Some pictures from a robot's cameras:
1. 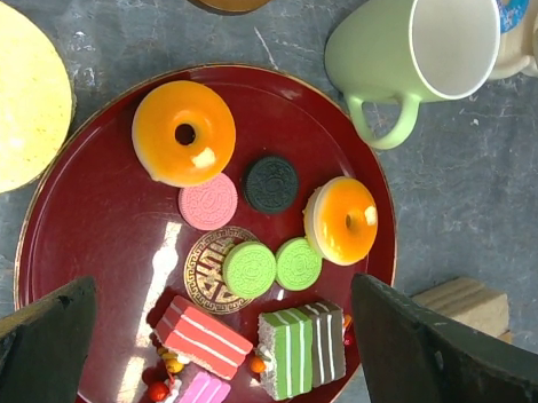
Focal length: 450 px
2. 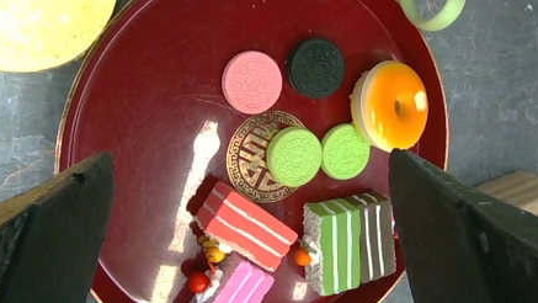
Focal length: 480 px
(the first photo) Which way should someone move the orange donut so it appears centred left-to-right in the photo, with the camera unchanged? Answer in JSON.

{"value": "right"}

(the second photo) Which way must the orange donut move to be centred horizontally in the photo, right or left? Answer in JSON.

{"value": "left"}

